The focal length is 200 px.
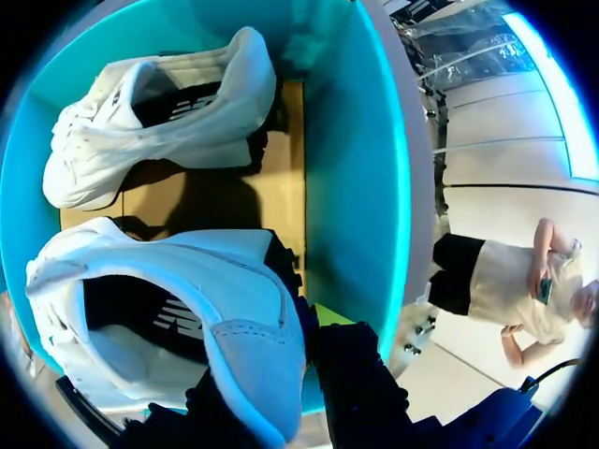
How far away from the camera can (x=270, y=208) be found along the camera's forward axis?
0.660 ft

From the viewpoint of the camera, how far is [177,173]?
0.171 meters

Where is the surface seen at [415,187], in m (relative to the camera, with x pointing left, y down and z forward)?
(-0.181, -0.064, 0.263)

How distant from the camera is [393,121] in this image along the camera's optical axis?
80mm

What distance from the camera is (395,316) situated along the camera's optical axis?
0.091 metres

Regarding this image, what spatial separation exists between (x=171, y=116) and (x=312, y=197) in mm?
157

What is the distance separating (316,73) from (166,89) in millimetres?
147

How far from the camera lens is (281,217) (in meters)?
0.205

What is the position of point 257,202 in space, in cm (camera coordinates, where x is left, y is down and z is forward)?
(4.1, -2.7, 19.7)

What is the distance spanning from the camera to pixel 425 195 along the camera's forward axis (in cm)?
27.2

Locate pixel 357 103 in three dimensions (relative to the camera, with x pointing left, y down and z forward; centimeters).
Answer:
(-3.8, -8.0, 10.4)

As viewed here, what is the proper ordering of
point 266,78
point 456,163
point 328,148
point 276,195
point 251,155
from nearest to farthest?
1. point 266,78
2. point 328,148
3. point 251,155
4. point 276,195
5. point 456,163

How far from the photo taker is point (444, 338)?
1.268 metres

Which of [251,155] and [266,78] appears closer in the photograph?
[266,78]

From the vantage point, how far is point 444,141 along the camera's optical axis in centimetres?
123.5

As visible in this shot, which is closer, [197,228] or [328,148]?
[328,148]

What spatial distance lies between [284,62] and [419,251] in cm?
32.7

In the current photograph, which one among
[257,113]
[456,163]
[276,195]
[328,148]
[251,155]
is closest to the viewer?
[257,113]

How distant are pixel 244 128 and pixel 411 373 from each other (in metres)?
2.233

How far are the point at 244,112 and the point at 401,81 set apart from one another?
318 mm

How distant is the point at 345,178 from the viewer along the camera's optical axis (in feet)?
0.423

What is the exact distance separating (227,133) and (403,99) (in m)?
0.298

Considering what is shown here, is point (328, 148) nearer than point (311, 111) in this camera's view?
Yes
